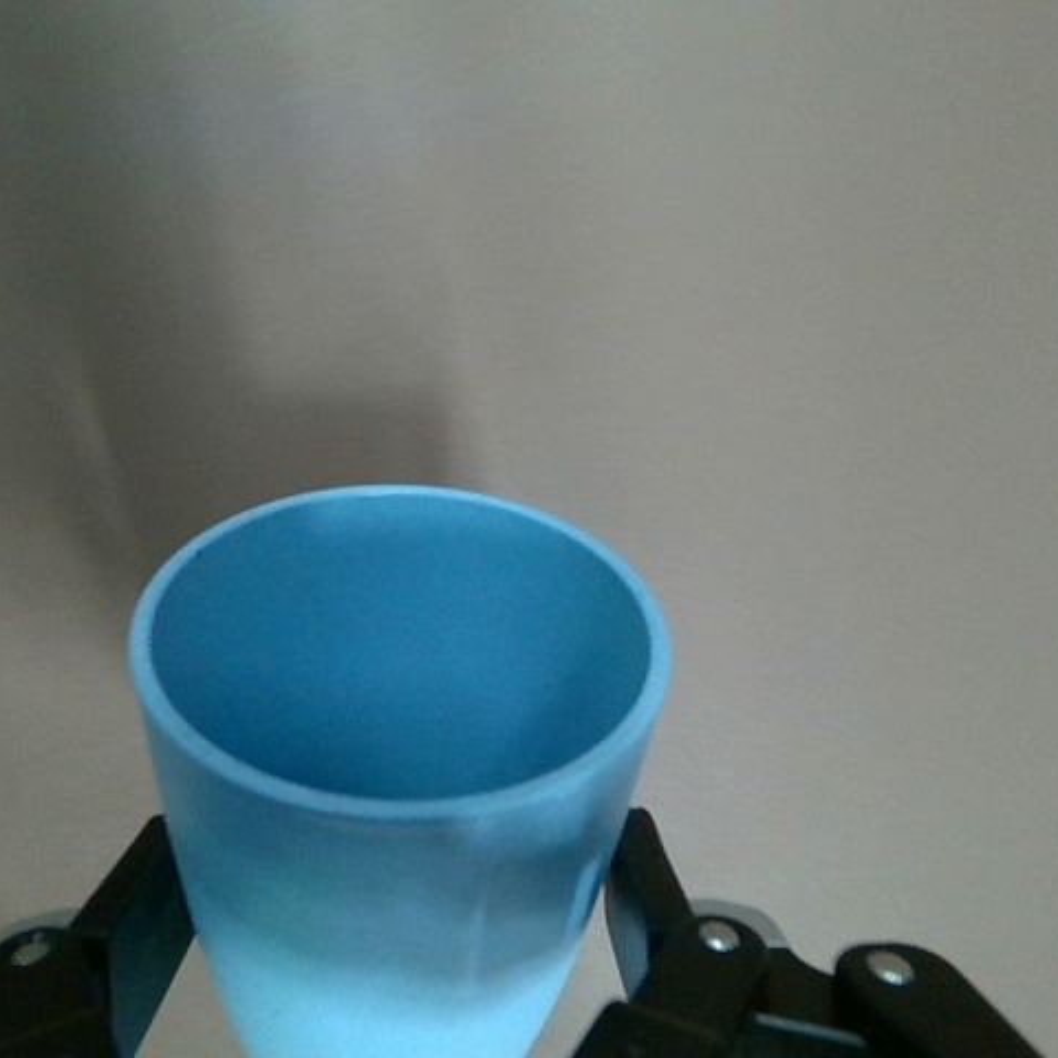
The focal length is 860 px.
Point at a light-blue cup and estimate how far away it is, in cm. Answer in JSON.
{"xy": [400, 682], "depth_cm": 17.7}
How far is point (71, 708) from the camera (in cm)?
20.6
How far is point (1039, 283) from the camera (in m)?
0.222
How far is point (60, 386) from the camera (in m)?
0.197
